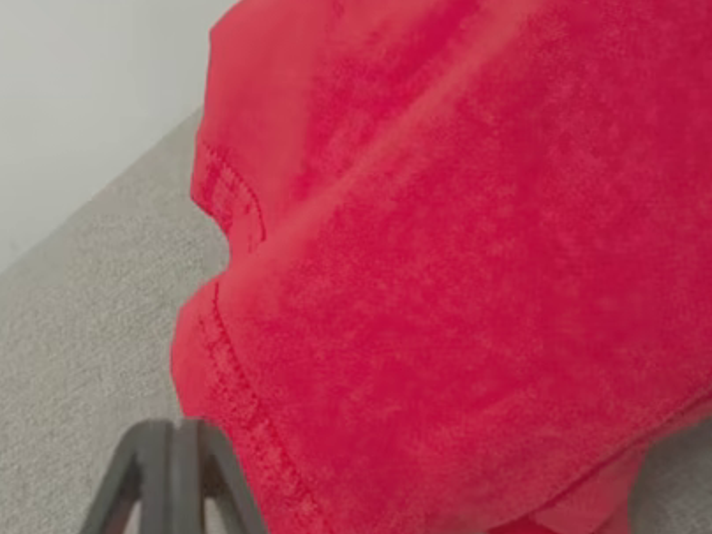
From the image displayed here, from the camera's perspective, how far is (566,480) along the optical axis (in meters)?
0.153

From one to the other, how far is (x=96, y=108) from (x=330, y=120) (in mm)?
418

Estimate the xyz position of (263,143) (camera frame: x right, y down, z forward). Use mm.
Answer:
(-22, -29, 210)

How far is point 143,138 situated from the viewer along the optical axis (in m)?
0.587

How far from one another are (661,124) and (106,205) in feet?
0.976

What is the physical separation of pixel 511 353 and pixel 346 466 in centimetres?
3.6

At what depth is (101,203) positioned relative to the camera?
41.0 cm

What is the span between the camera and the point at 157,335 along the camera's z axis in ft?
0.926

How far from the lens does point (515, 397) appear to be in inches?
5.99

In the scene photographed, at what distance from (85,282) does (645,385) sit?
0.255 meters

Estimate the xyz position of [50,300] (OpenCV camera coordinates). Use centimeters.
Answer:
(-13.0, 1.4, 35.8)

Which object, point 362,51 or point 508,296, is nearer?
point 508,296

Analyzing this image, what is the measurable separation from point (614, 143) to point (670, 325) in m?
0.031

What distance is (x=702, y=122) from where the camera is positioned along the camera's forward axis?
0.497ft

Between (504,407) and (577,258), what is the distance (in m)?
0.027

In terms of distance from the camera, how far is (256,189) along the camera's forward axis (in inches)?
8.30

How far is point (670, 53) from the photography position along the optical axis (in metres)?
0.154

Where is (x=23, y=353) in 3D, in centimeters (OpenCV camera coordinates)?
(-13.4, 3.4, 33.4)

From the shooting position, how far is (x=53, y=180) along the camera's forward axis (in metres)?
0.586
